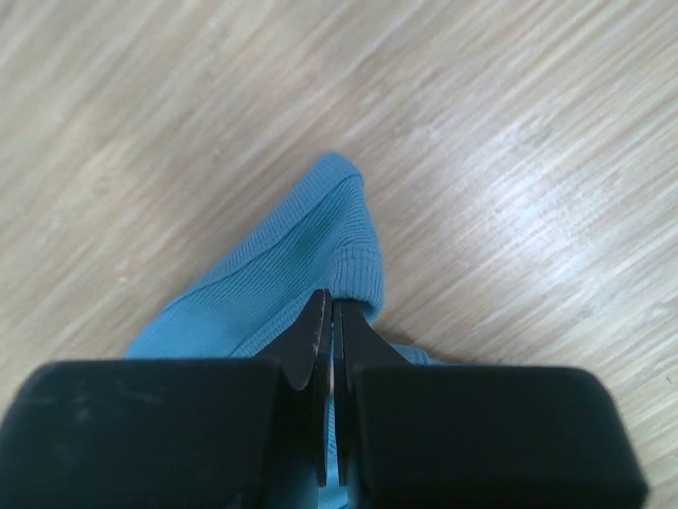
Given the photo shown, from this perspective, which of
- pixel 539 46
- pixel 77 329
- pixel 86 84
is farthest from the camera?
pixel 77 329

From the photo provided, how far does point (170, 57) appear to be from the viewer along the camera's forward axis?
0.178 m

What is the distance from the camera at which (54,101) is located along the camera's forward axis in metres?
0.187

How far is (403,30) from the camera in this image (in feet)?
0.545

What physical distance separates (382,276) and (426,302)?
0.091 feet

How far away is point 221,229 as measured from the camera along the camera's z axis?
188 millimetres

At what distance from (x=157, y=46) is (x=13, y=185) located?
9.7 centimetres

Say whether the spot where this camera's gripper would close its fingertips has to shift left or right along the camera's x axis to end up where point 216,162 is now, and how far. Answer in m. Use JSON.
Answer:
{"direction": "left", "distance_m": 0.052}

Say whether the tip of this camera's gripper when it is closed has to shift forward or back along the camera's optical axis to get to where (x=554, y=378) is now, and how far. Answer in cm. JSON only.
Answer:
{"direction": "back", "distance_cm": 11.5}

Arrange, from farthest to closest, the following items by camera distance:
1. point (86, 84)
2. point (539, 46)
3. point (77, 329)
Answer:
1. point (77, 329)
2. point (86, 84)
3. point (539, 46)

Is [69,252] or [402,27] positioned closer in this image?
[402,27]

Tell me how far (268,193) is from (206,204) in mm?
30

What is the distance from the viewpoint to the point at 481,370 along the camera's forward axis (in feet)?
0.116

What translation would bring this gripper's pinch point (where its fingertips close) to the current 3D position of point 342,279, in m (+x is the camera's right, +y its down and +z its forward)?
(0.004, -0.009, 0.002)

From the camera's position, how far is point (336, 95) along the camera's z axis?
0.568 ft

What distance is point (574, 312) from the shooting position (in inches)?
6.99

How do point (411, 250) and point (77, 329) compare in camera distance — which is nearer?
point (411, 250)

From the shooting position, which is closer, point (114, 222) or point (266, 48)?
point (266, 48)

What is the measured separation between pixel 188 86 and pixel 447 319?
153 mm

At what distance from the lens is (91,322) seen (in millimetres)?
203

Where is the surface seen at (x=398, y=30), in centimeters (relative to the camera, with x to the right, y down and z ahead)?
(2.4, -9.0, 16.6)

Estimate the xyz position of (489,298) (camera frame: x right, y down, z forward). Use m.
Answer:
(0.065, 0.019, 0.181)

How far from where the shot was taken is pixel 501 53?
16.4 cm

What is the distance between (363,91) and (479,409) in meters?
0.160

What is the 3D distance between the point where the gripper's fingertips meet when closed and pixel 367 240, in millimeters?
34

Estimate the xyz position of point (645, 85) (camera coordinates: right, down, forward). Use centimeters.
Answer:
(11.9, -6.6, 16.0)

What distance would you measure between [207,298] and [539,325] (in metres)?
0.149
